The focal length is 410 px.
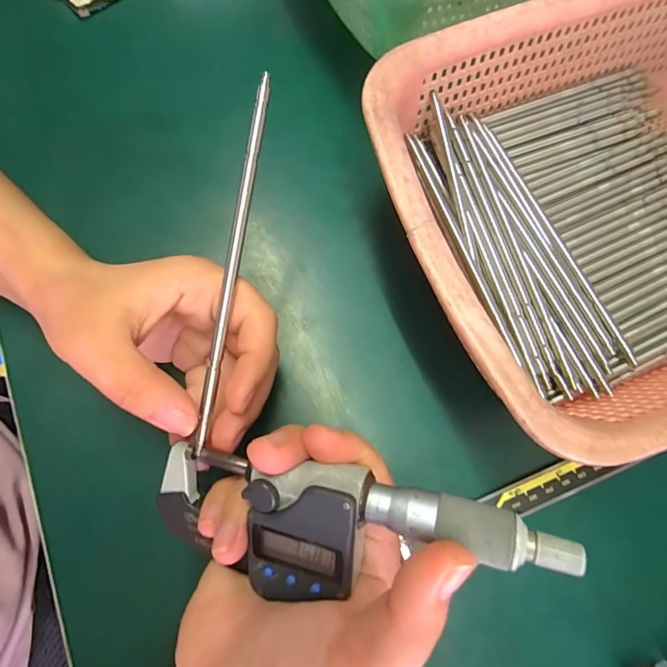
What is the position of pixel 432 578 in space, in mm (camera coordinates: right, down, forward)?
(29, 72, 122)

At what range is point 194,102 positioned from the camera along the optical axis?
0.958ft

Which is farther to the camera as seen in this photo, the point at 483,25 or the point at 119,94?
the point at 119,94

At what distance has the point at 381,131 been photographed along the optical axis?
0.647 feet

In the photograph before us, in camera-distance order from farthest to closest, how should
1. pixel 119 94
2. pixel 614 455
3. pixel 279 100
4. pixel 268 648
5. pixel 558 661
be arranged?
pixel 279 100, pixel 119 94, pixel 558 661, pixel 614 455, pixel 268 648

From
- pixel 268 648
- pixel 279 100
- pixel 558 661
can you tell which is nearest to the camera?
pixel 268 648

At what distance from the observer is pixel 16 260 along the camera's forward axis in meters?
0.188

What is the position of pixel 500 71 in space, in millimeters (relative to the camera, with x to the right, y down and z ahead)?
(97, -153, 241)

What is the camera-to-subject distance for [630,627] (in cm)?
22.3

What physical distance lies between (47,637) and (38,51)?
0.404 metres

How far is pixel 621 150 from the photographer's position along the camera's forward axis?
26.5cm

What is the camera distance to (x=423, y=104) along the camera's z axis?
0.237m

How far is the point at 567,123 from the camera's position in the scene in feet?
0.867

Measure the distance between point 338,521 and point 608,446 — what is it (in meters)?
0.110

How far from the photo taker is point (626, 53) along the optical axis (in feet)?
0.869

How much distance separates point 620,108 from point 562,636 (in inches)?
12.88

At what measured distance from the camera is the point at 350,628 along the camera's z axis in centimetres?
13.3

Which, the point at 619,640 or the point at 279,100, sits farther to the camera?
the point at 279,100

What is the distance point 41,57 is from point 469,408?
371 mm

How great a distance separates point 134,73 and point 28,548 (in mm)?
328

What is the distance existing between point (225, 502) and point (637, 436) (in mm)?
165

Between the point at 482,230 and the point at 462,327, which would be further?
the point at 482,230

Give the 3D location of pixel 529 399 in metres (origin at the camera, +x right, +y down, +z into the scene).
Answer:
(0.078, 0.026, 0.165)
